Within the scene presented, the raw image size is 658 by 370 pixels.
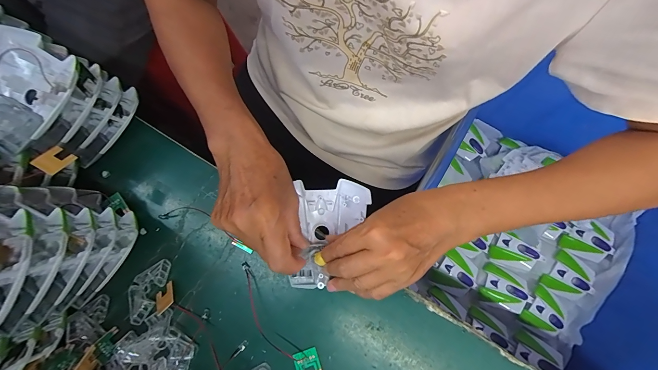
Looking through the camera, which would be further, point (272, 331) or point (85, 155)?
point (85, 155)

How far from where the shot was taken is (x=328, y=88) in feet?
1.195

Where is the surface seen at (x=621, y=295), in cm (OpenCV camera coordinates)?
(58.1, 21.9, 57.5)

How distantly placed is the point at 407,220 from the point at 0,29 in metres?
0.434

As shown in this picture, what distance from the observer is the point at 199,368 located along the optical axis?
29.5cm

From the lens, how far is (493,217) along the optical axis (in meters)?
0.248

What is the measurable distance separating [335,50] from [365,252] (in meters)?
0.211

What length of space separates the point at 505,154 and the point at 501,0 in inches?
23.68

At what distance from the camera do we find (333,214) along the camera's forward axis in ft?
1.042

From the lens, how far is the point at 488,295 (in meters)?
0.625

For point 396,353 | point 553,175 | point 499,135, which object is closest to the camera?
point 553,175

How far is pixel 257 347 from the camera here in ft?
0.975

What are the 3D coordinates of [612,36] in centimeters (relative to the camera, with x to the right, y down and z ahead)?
(20.2, -10.6, 20.6)

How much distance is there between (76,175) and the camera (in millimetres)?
327

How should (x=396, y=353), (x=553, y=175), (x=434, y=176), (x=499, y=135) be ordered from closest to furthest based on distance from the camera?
(x=553, y=175) → (x=396, y=353) → (x=434, y=176) → (x=499, y=135)

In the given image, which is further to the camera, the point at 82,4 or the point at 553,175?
the point at 82,4

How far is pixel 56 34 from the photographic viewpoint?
580 millimetres

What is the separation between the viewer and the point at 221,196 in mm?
256

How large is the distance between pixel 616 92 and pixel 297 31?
0.280 metres

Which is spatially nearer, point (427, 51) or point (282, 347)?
point (427, 51)

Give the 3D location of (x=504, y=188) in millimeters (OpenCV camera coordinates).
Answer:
(151, 3, 249)

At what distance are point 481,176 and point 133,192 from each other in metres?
0.720

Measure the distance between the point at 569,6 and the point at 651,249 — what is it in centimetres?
65.3
